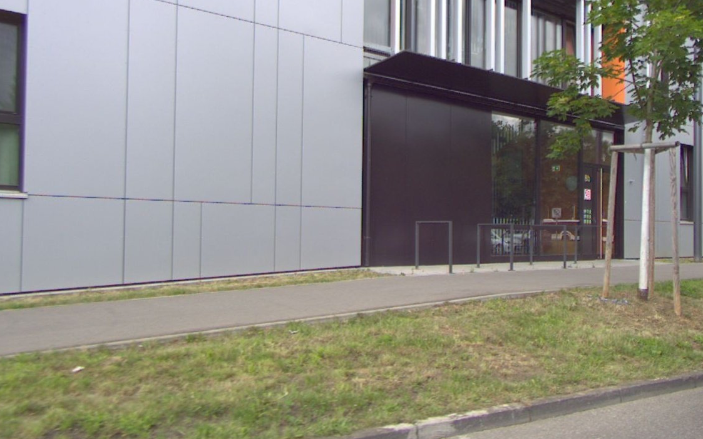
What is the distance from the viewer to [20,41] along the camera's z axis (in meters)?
8.10

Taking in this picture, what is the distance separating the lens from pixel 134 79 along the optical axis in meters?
8.85

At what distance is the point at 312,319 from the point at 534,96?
9302mm

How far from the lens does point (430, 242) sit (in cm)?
1228

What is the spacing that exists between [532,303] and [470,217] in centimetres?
579

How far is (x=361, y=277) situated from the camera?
9.17 m

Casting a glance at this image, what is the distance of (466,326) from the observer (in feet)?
20.8

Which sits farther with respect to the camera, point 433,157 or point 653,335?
point 433,157

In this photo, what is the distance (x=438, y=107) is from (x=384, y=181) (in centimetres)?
205

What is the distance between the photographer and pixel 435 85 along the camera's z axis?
481 inches

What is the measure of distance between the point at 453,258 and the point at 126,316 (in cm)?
765

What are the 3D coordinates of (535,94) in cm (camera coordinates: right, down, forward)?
(403, -262, 1326)

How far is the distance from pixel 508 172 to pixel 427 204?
828 centimetres

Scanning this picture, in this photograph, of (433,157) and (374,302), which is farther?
(433,157)

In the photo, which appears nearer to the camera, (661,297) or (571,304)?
(571,304)

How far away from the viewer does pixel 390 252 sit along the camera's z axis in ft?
38.5

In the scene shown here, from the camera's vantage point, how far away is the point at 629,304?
750 centimetres

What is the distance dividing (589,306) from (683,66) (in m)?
3.03

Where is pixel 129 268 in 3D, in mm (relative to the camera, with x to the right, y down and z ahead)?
(-3109, 667, 8819)

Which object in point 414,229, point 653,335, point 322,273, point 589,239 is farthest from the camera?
point 589,239

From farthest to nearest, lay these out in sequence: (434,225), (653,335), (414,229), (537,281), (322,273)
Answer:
1. (434,225)
2. (414,229)
3. (322,273)
4. (537,281)
5. (653,335)

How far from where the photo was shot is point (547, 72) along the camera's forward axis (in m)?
7.99

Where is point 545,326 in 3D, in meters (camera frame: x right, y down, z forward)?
(2.09, 1.10, 6.52)
